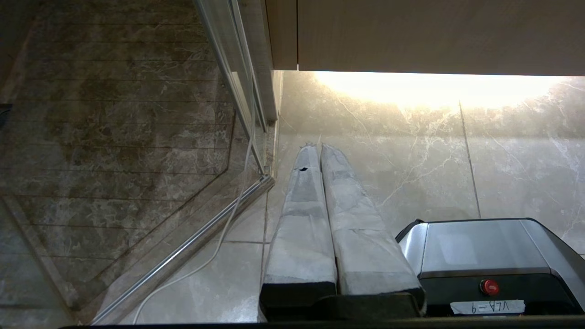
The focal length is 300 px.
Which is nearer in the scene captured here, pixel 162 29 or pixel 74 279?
pixel 74 279

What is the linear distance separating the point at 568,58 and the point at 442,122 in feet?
1.033

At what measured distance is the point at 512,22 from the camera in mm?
577

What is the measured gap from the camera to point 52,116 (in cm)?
92.1

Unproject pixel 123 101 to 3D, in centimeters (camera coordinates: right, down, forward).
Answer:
(-51.9, -22.2, 94.0)

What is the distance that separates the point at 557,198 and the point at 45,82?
62.71 inches

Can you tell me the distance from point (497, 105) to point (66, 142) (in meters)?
1.323

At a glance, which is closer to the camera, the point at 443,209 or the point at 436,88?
the point at 443,209

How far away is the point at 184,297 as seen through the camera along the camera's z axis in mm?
744

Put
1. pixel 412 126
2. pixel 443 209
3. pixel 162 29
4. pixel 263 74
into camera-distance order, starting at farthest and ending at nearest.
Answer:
pixel 162 29 → pixel 412 126 → pixel 443 209 → pixel 263 74

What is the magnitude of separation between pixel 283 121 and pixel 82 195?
0.599 meters

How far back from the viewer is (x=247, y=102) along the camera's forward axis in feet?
1.879

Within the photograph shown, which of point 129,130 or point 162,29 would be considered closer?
point 129,130

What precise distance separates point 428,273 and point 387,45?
477mm

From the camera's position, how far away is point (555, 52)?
645mm

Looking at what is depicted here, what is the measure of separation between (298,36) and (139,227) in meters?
0.618

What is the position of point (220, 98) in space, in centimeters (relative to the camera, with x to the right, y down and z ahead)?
(-21.3, -23.3, 94.9)

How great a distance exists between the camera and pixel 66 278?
2.441ft

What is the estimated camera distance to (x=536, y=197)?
82.1 cm

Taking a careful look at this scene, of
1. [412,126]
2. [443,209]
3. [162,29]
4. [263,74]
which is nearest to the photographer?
[263,74]

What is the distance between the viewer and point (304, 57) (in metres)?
0.694

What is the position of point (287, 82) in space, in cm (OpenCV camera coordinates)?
(-0.2, -29.4, 97.9)

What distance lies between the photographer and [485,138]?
2.917 ft
